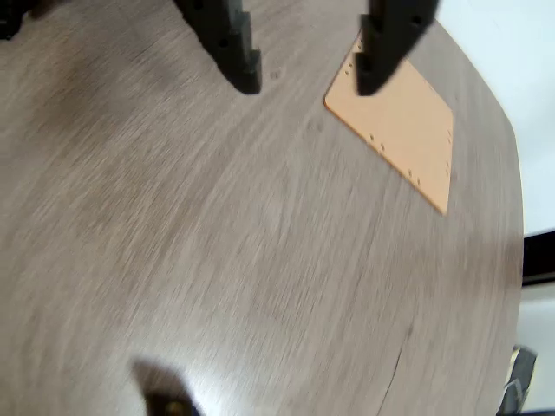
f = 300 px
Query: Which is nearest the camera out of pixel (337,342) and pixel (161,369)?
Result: Pixel (161,369)
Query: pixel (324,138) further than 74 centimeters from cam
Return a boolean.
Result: False
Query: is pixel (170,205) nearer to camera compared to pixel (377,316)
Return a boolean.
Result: True
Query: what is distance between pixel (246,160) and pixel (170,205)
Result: About 7.6 centimeters
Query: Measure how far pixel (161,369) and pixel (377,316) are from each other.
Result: About 20.1 centimeters
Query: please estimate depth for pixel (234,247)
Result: About 22.9 centimeters
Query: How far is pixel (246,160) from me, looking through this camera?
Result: About 25.4 centimeters
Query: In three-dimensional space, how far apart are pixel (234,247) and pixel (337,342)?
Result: About 12.5 centimeters
